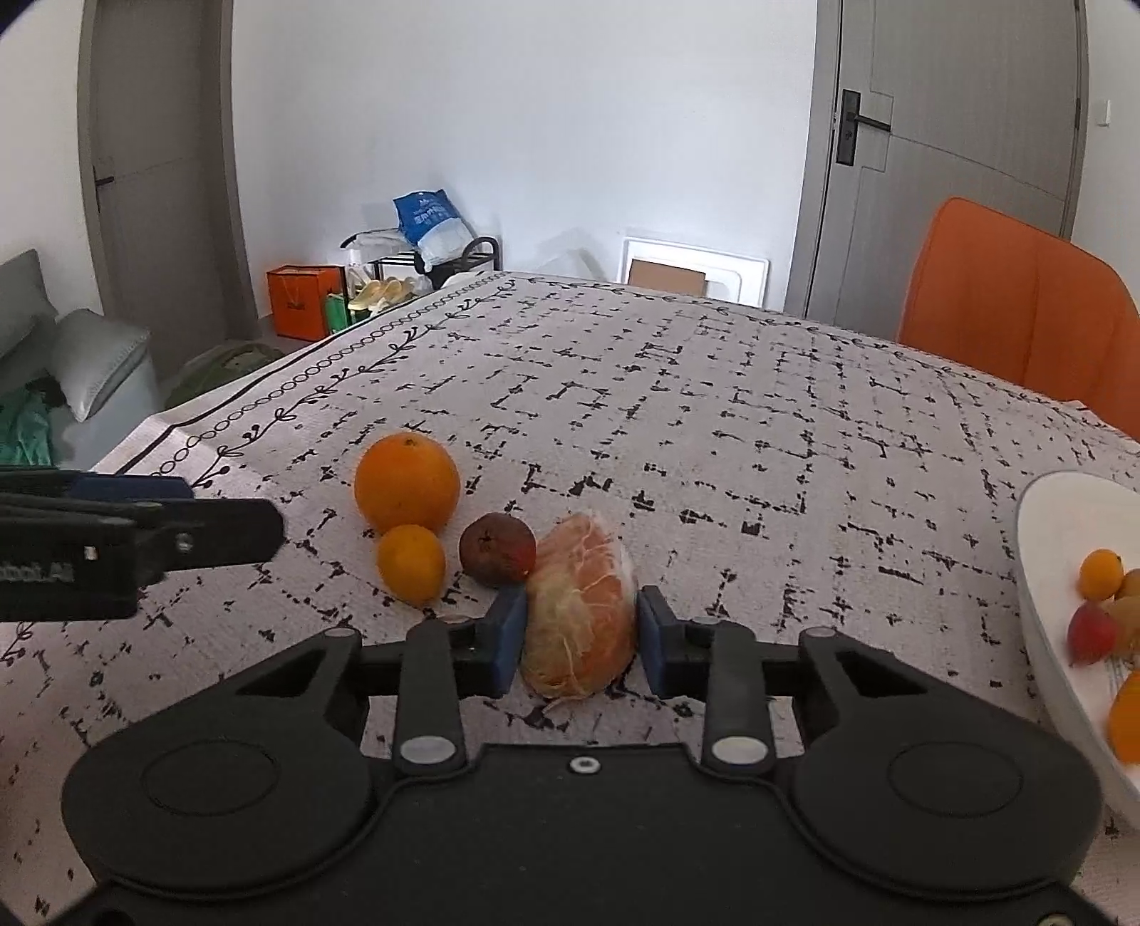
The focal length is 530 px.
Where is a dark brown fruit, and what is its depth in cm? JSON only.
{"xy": [496, 548], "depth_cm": 17.2}
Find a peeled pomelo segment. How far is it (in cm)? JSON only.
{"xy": [579, 644], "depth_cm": 12.5}
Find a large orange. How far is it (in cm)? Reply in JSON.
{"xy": [405, 477], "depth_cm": 18.3}
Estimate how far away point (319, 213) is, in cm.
199.0
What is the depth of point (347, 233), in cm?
200.8
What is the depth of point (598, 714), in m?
0.14
